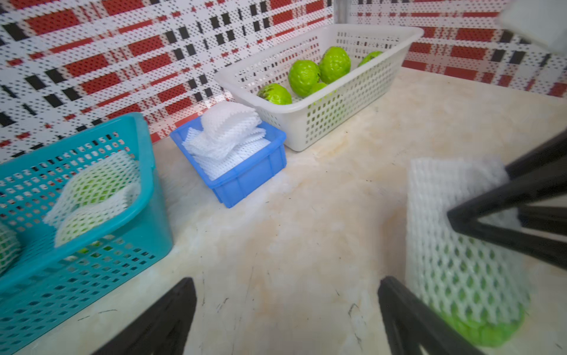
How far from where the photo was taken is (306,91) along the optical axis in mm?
447

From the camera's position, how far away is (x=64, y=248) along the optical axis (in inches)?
6.30

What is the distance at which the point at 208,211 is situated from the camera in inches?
11.90

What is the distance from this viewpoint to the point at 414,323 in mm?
71

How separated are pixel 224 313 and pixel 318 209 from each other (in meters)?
0.15

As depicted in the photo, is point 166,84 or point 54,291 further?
point 166,84

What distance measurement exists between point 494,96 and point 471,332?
42.7 cm

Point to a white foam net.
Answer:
(451, 246)

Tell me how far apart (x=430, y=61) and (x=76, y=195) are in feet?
2.56

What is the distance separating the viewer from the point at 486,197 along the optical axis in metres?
0.12

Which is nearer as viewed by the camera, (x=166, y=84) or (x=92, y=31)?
(x=92, y=31)

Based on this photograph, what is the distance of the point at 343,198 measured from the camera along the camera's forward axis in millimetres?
276

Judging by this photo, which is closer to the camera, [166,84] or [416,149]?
[416,149]

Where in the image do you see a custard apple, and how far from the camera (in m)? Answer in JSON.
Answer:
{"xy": [485, 330], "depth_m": 0.123}

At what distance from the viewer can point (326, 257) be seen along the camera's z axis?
0.23m

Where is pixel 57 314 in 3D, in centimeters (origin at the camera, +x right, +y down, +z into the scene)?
(-24.5, 14.0, 21.3)

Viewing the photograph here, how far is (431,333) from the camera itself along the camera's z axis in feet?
0.21

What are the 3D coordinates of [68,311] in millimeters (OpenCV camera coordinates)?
(-240, 140, 219)

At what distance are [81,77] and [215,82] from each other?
10.71 inches
